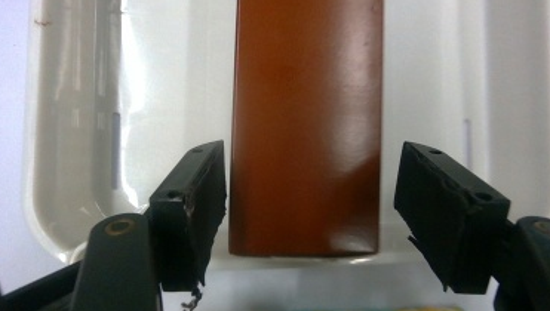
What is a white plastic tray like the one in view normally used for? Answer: It is normally used for holding or carrying things.
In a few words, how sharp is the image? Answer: Slightly soft, not crisp
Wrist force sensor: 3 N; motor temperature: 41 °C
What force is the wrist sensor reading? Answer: The wrist force sensor is reading 3 N.
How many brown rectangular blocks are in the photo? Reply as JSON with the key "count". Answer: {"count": 1}
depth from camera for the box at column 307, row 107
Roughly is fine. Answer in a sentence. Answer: From the viewpoint of this photo, the box at column 307, row 107 is 10 centimetres away.
